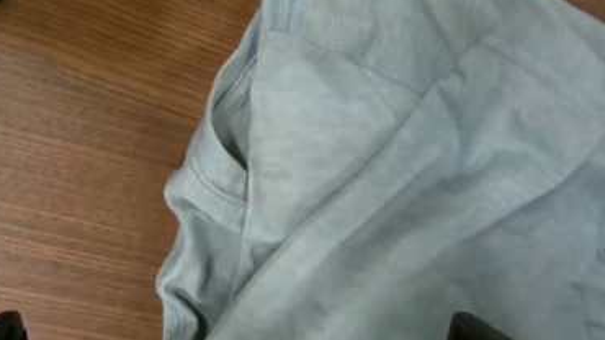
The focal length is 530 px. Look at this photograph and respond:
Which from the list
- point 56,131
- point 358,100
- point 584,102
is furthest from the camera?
point 584,102

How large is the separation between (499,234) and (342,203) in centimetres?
7.9

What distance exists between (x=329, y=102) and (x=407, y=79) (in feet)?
0.123

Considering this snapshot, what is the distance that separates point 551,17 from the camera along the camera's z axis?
24.6cm

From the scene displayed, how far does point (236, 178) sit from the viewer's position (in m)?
0.222

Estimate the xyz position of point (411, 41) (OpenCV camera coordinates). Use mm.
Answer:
(47, -56, 236)

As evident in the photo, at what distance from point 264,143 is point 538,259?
0.465 feet

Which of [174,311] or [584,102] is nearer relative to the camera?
[174,311]

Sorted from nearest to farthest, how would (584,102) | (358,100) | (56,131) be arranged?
(56,131) → (358,100) → (584,102)

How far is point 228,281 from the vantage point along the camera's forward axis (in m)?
0.228

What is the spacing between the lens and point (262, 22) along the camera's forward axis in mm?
225

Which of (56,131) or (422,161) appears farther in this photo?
(422,161)

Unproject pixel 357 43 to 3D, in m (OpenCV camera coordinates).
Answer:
(0.023, -0.055, 0.231)

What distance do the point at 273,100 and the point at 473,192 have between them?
0.323 feet

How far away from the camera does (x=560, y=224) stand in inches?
10.35

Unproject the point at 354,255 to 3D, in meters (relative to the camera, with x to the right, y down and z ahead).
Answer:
(0.021, 0.037, 0.235)

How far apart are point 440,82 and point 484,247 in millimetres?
79

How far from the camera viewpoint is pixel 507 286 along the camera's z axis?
261mm

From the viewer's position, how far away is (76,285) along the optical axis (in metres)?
0.222

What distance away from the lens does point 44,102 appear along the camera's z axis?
20.7 centimetres

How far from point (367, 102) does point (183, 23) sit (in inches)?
3.36

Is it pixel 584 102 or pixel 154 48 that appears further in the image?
pixel 584 102

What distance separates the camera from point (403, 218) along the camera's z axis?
0.242m
